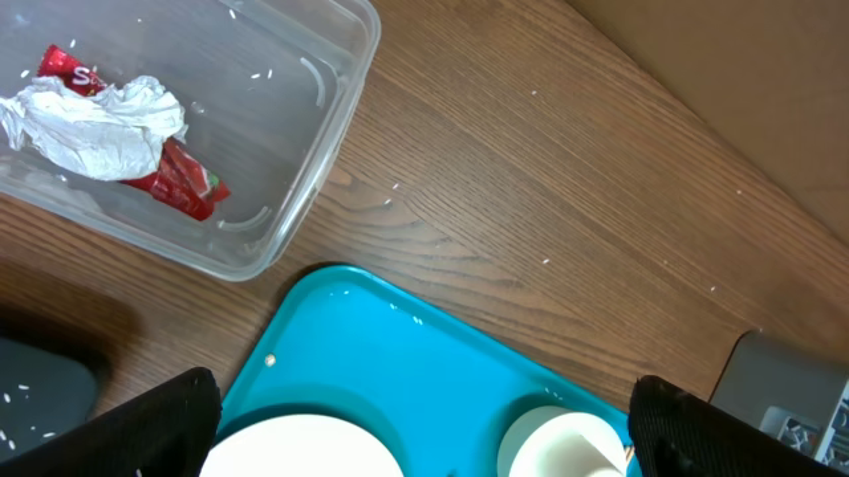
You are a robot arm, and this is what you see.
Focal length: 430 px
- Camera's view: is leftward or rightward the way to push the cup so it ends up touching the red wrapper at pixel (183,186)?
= leftward
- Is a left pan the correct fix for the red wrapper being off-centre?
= yes
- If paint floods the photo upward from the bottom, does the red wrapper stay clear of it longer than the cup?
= yes
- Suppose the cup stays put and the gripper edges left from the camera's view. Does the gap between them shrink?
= no
